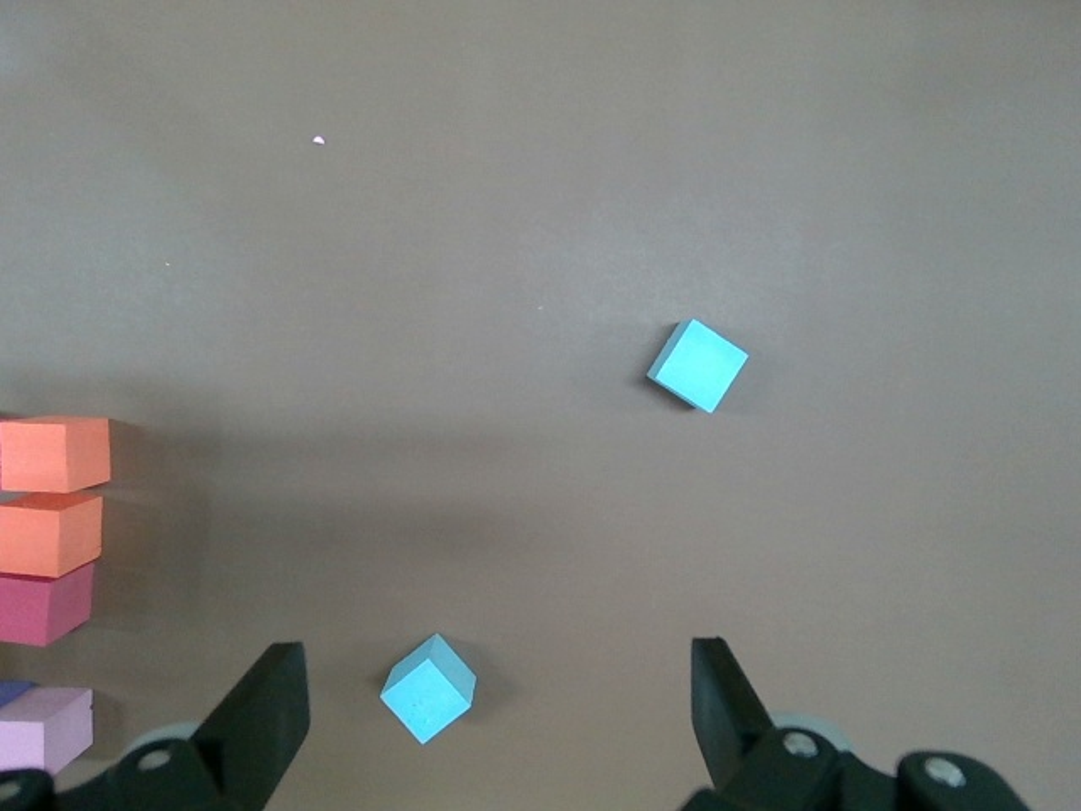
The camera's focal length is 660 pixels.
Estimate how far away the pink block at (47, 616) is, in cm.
62.0
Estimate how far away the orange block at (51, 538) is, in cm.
60.4
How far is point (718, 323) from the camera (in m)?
0.619
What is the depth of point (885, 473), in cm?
63.0
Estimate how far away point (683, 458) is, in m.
0.631
